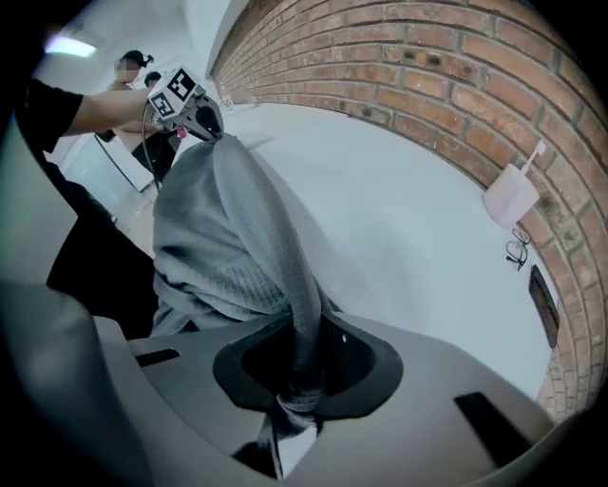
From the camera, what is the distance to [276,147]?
0.956 ft

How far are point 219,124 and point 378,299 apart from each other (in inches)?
18.43

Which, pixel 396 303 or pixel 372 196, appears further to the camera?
pixel 372 196

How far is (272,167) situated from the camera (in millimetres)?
247

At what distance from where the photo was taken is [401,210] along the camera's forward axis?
0.573ft

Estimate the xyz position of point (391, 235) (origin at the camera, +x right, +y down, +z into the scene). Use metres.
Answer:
(0.095, -0.008, 0.158)

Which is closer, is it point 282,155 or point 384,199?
point 384,199

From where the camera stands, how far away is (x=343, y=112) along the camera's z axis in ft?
1.295

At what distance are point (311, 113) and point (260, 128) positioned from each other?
0.669 feet

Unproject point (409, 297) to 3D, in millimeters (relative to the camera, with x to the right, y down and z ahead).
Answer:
(99, 55, 123)

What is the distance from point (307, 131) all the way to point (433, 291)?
0.435 m

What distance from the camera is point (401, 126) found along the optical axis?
28.1 centimetres

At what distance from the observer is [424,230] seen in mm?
157

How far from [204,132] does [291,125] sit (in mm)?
256

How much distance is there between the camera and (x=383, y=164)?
0.234m

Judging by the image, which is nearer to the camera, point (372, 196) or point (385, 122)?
point (372, 196)

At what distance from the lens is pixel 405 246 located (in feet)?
0.491
